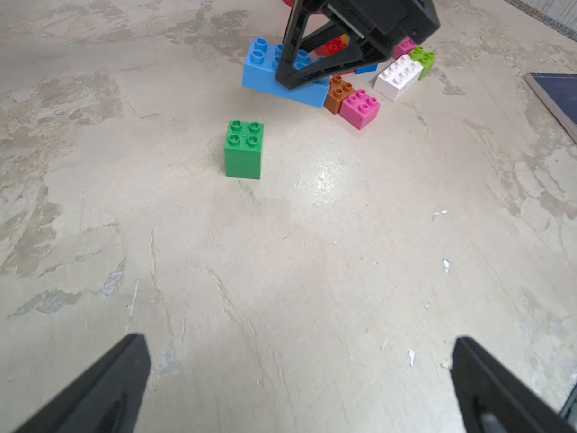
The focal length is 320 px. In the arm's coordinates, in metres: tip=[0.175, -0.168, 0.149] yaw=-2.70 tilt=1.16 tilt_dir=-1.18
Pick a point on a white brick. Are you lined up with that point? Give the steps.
White brick: at (399, 77)
Spot straight below the gripper: (280, 403)
Gap right in the picture ≈ 0.129 m
Gap up in the picture ≈ 0.303 m
Picture right, in the arm's axes = (cos(yaw), sin(yaw)) = (cos(-2.70), sin(-2.70)) = (-0.904, -0.427)
Picture up, in the arm's axes = (-sin(yaw), cos(yaw)) = (0.427, -0.904)
Move = gap right · picture right + gap up · picture up = 0.129 · (-0.904, -0.427) + 0.303 · (0.427, -0.904) = (0.013, -0.329) m
Goal = tip + move = (0.175, -0.168) + (0.013, -0.329) = (0.188, -0.497) m
Length of the move = √(0.013² + (-0.329)²) = 0.329 m
Lined up (within 0.02 m)? 0.329 ≥ 0.02, so no
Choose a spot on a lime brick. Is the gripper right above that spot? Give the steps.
Lime brick: at (424, 61)
Spot straight below the gripper: (280, 403)
Gap right in the picture ≈ 0.167 m
Gap up in the picture ≈ 0.336 m
Picture right, in the arm's axes = (cos(yaw), sin(yaw)) = (cos(-2.70), sin(-2.70)) = (-0.904, -0.427)
Picture up, in the arm's axes = (-sin(yaw), cos(yaw)) = (0.427, -0.904)
Move = gap right · picture right + gap up · picture up = 0.167 · (-0.904, -0.427) + 0.336 · (0.427, -0.904) = (-0.007, -0.375) m
Goal = tip + move = (0.175, -0.168) + (-0.007, -0.375) = (0.168, -0.543) m
Length of the move = √((-0.007)² + (-0.375)²) = 0.375 m
Lined up (within 0.02 m)? 0.375 ≥ 0.02, so no
